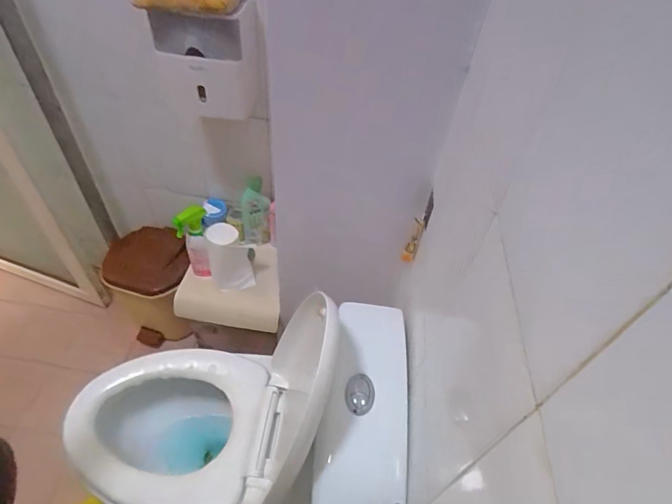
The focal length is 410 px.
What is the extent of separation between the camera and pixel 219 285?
113.9 cm

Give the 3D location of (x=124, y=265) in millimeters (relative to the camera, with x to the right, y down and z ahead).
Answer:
(-613, 40, 1198)

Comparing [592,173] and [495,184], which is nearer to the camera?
[592,173]

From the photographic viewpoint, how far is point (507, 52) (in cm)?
46.7

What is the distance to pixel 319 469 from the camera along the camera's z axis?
66.9 cm

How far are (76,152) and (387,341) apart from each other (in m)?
0.93

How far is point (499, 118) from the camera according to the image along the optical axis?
0.61 m

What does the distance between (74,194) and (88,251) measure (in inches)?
7.88

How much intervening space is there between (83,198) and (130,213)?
13.8 centimetres

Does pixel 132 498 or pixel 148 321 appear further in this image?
pixel 148 321

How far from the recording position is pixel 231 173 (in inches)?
43.83

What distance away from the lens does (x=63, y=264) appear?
4.320 ft

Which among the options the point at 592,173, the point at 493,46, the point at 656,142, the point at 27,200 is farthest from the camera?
the point at 27,200

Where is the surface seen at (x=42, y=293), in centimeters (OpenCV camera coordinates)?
(-100.7, 14.3, 142.3)

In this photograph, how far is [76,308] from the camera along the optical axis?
1.41m

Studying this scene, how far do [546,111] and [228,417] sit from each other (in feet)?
3.15

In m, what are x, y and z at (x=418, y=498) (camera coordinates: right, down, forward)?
(0.134, 0.400, 0.670)

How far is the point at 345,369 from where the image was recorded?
67.1 cm

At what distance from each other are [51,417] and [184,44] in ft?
3.53

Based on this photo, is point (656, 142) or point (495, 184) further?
point (495, 184)

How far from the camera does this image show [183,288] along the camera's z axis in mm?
1126

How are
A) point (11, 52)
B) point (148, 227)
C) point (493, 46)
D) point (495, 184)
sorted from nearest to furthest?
1. point (493, 46)
2. point (495, 184)
3. point (11, 52)
4. point (148, 227)

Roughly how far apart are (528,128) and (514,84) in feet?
0.33
